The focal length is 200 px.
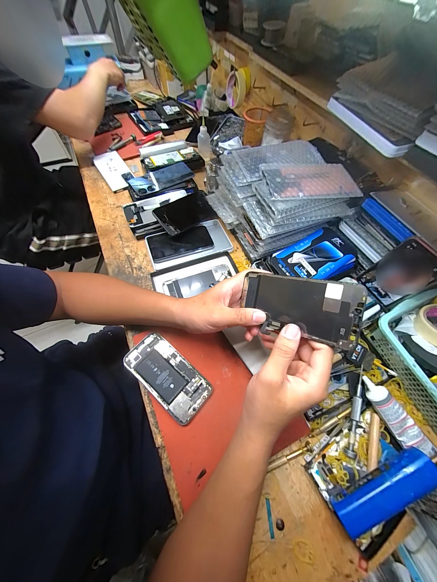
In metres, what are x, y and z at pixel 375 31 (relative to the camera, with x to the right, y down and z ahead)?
(0.297, -0.491, 0.384)

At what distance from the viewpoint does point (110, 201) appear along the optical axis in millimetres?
519

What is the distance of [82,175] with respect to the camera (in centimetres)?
55.7

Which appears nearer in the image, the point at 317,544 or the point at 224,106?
the point at 317,544

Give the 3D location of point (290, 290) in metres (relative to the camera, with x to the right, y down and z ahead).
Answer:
(0.128, 0.000, 0.361)

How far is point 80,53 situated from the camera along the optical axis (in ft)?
2.15

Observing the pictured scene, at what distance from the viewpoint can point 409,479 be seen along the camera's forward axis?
0.791 feet

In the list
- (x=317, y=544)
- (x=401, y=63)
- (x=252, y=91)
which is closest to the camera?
(x=317, y=544)

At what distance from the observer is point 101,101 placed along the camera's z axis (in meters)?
0.54

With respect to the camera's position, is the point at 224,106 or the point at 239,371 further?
the point at 224,106

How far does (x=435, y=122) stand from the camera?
0.844 feet

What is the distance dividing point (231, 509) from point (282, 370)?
14.7cm

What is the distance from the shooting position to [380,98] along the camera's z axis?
0.31 m

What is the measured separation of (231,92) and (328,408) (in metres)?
0.93

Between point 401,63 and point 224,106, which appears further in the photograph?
point 224,106

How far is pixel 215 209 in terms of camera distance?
461mm

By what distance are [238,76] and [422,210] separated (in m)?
0.66

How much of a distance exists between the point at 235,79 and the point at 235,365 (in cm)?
84.9

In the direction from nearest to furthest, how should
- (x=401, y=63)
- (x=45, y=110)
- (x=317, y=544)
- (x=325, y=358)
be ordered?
(x=325, y=358) → (x=317, y=544) → (x=401, y=63) → (x=45, y=110)

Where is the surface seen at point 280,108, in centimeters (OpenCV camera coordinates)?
(16.6, -48.7, 54.2)

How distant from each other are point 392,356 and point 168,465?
15.15 inches

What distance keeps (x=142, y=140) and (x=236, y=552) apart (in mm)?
879

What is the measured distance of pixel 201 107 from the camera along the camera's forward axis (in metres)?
0.73
